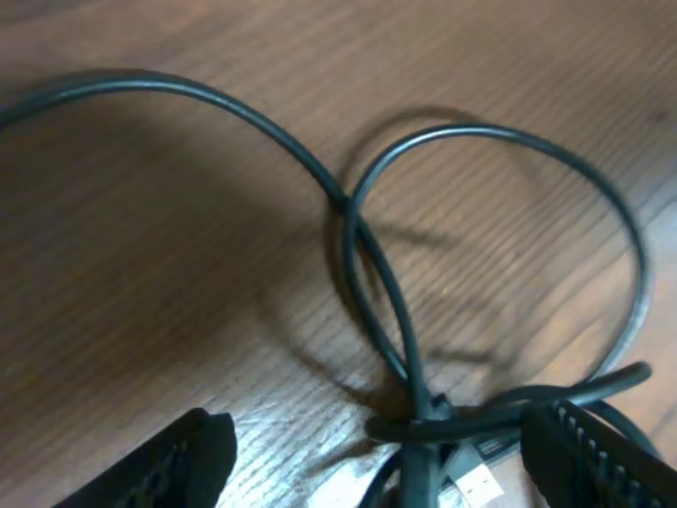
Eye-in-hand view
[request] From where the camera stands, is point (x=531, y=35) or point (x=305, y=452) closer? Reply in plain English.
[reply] The nearer to the camera, of point (x=531, y=35) and point (x=305, y=452), is point (x=305, y=452).
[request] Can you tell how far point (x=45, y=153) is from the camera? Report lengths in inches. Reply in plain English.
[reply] From the look of it, point (x=45, y=153) is 5.1 in from the camera.
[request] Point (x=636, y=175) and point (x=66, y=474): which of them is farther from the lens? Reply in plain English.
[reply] Of point (x=636, y=175) and point (x=66, y=474), the more remote from the camera is point (x=636, y=175).
